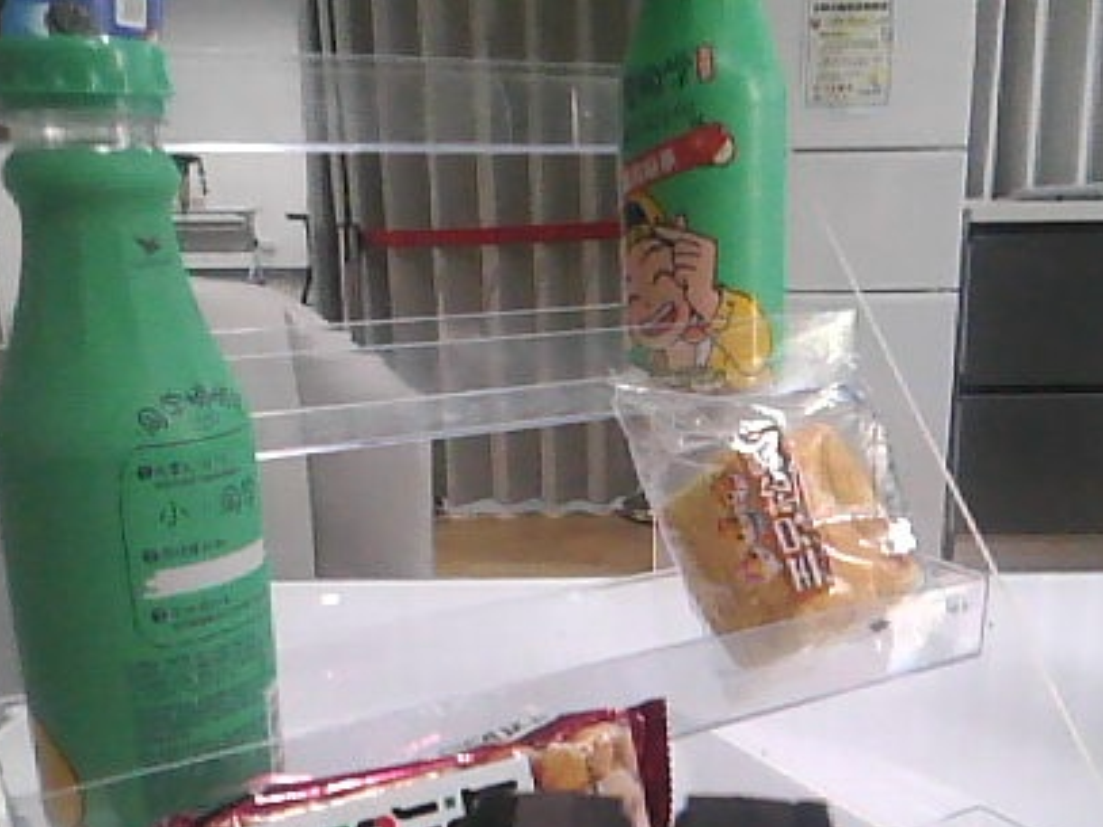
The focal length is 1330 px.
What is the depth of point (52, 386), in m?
0.326
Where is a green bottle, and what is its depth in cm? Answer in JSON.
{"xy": [700, 174], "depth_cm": 48.5}
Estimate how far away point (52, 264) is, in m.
0.324
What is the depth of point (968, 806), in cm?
60.4
